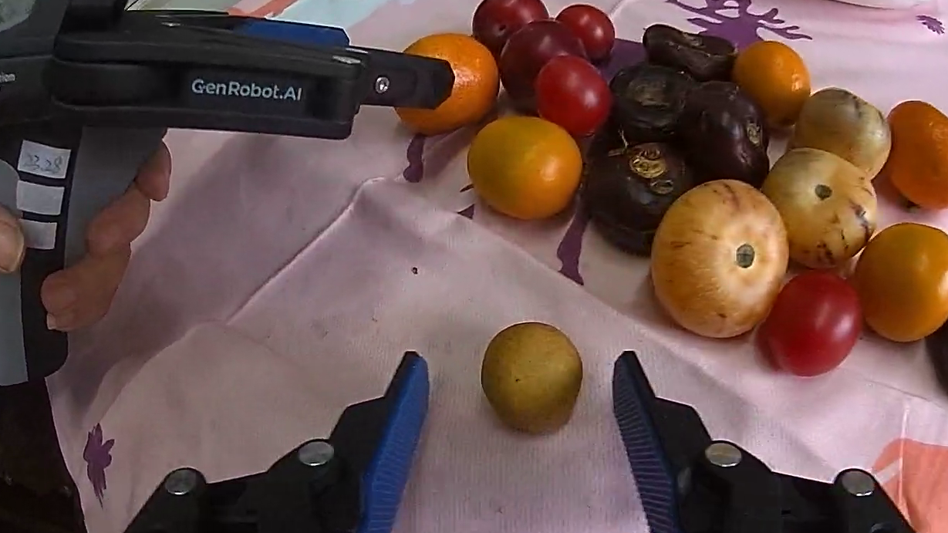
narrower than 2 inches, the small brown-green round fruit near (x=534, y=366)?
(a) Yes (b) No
a
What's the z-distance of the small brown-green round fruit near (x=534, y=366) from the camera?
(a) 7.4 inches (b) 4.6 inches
b
